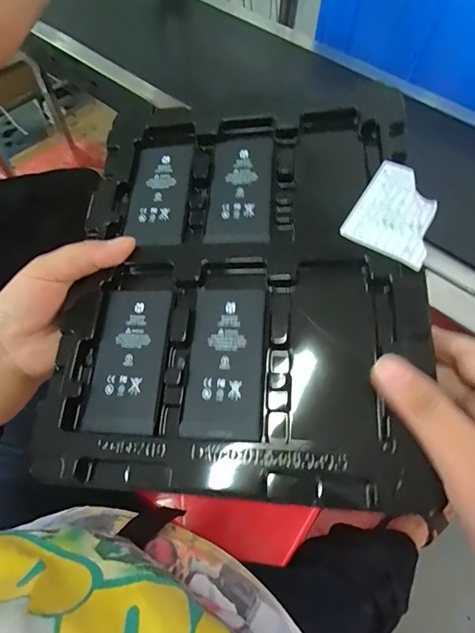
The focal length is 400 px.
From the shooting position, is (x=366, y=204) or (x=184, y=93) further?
(x=184, y=93)

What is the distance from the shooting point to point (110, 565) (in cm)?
23.9

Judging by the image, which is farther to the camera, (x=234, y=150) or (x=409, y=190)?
(x=234, y=150)

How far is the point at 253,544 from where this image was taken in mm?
495

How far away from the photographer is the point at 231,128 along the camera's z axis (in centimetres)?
29.9

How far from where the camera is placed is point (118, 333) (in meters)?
0.245

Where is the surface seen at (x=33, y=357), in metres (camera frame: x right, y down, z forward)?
(-0.128, 0.026, 0.248)

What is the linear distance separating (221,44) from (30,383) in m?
0.818

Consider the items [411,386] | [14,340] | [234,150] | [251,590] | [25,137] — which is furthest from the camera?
[25,137]

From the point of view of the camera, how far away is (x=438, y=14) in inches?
23.78

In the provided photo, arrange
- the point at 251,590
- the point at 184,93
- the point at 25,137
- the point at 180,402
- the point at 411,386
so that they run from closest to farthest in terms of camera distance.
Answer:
1. the point at 411,386
2. the point at 180,402
3. the point at 251,590
4. the point at 184,93
5. the point at 25,137

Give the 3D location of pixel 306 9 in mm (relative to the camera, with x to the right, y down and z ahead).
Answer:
(154, -686, 887)

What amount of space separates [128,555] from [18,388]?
0.126 m

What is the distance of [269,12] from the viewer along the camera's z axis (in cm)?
85.6

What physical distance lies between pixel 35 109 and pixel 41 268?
187.5 centimetres

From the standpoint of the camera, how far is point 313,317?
23.5cm

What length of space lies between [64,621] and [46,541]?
6.7 centimetres

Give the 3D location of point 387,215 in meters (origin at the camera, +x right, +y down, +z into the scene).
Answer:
(0.091, -0.061, 0.239)

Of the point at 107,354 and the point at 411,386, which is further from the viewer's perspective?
the point at 107,354

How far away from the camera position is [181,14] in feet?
2.295

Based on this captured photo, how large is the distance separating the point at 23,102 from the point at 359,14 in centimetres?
165.9

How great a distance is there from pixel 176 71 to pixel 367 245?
71.4 cm

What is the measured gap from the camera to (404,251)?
8.99 inches
